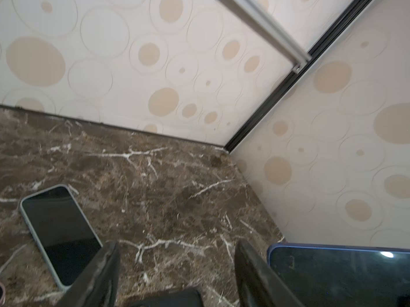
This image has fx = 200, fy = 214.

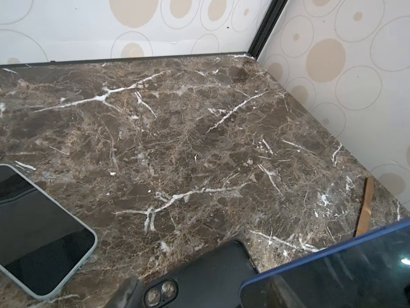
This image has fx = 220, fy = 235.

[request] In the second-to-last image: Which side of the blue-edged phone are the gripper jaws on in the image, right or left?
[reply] Left.
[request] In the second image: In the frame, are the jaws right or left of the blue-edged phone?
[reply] Right.
